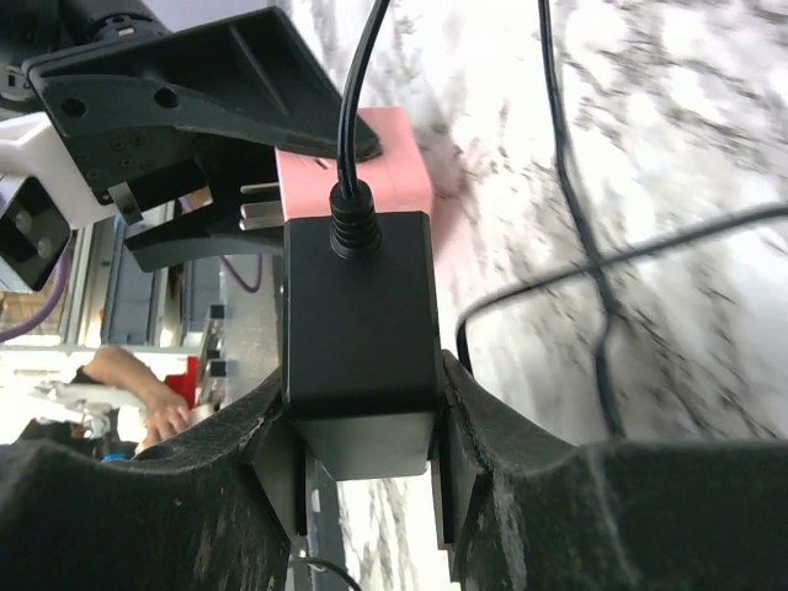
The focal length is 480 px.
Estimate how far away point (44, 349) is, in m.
2.095
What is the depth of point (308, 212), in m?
0.184
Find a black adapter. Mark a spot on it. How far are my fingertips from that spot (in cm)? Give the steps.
Where the fingertips would meet: at (378, 362), depth ~ 14.9 cm
Black adapter: at (362, 372), depth ~ 9.0 cm
Forward = object depth - fingertip depth = 9.0 - 14.9 = -5.9 cm
Right of the fingertips ~ -0.1 cm
Down from the fingertips ~ -0.6 cm
Distance = sqrt(forward**2 + right**2 + down**2) = sqrt((-5.9)**2 + (-0.1)**2 + (-0.6)**2) = 5.9 cm
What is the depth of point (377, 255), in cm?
10.1
